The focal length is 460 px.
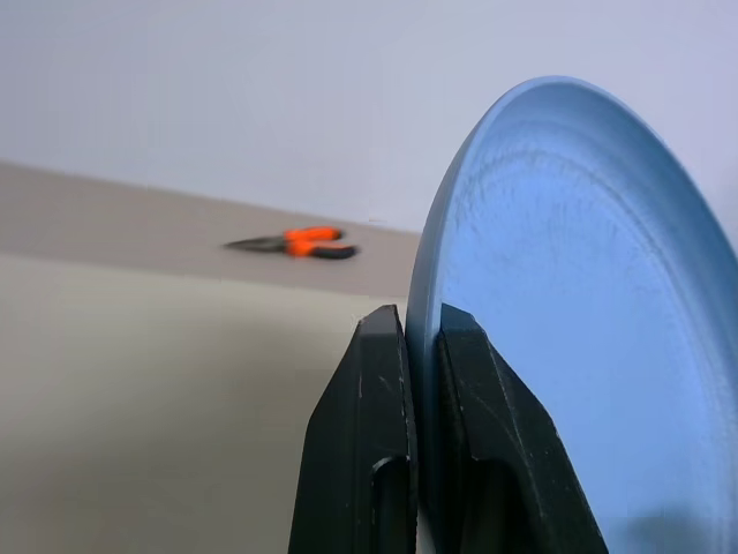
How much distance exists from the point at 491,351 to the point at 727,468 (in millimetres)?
180

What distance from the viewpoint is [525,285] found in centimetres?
13.9

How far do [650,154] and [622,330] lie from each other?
7.3 centimetres

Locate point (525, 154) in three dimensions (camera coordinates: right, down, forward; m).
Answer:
(0.051, -0.041, 0.147)

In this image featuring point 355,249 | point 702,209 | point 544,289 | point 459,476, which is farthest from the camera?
point 355,249

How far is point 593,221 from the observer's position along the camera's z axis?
171mm

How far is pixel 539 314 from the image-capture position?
14.0 centimetres

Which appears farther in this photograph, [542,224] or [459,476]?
[542,224]

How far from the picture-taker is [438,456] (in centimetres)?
7.0

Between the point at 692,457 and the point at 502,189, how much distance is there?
0.454 ft

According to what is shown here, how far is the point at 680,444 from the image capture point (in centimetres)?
17.8

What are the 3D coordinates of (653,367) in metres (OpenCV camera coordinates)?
(0.113, 0.035, 0.179)

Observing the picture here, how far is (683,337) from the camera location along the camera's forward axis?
19.7 centimetres

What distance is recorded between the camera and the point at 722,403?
0.633ft

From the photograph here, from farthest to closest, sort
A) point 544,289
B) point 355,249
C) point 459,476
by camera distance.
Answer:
point 355,249, point 544,289, point 459,476

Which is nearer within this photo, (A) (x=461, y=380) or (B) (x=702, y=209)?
(A) (x=461, y=380)

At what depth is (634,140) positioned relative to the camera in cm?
17.6

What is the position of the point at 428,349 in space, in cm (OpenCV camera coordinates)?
(1.0, 1.2, 7.7)

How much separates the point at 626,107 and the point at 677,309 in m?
0.092

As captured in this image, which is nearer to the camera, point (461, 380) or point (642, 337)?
point (461, 380)

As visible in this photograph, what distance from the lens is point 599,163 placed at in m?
0.175

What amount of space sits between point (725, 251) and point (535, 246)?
11.0 centimetres

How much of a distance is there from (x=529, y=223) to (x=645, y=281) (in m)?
0.077
